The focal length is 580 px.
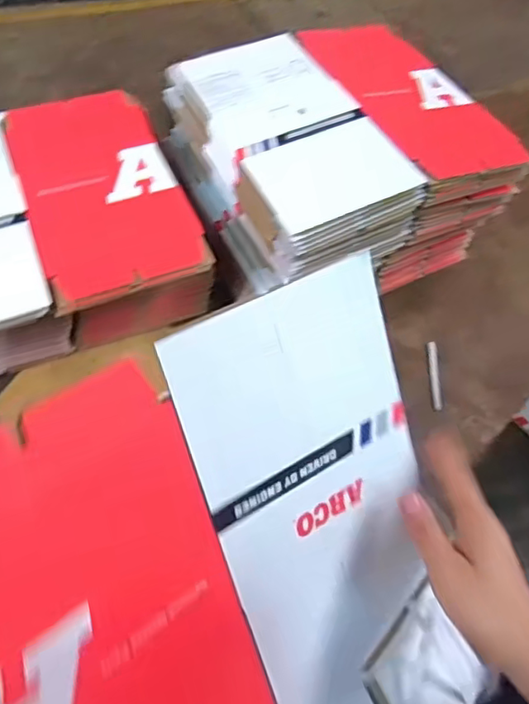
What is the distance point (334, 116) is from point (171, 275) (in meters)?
0.275

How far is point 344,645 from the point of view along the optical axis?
48.8 cm

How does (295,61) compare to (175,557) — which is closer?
(175,557)

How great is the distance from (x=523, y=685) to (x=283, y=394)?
0.760 feet

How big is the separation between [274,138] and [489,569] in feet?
1.538

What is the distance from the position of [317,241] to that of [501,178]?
0.263 metres

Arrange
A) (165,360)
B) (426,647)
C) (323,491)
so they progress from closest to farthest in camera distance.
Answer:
1. (165,360)
2. (323,491)
3. (426,647)

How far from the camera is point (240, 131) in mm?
671

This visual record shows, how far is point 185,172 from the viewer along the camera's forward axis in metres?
0.786

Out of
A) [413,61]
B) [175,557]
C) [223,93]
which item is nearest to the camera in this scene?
[175,557]

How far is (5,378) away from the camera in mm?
671

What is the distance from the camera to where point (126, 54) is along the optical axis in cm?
212.7

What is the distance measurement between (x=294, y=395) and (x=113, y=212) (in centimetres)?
35.5

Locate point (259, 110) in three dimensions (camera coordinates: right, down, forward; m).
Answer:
(-0.007, -0.299, 0.682)

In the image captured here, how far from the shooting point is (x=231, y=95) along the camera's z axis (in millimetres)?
690

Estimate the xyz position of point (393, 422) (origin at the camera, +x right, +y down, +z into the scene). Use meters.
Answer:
(0.098, 0.051, 0.458)

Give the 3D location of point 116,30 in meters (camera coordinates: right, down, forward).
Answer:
(-0.575, -1.250, 2.091)

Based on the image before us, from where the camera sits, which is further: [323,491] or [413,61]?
[413,61]

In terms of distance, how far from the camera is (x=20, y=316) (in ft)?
1.824

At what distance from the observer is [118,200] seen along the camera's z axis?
647 mm

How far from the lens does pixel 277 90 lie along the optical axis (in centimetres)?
69.0
